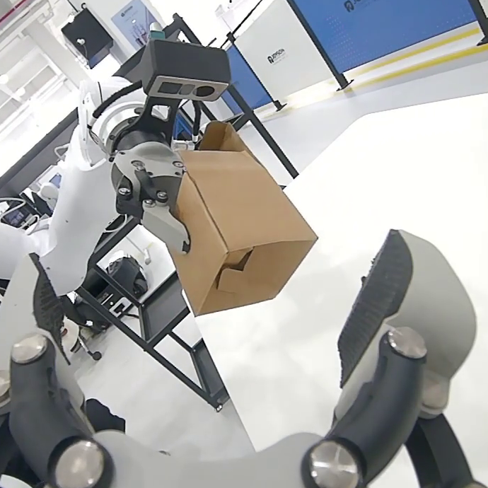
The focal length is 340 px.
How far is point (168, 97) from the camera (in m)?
0.285
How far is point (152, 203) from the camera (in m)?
0.285
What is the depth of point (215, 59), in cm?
27.1
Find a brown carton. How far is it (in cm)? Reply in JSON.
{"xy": [250, 236], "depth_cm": 23.8}
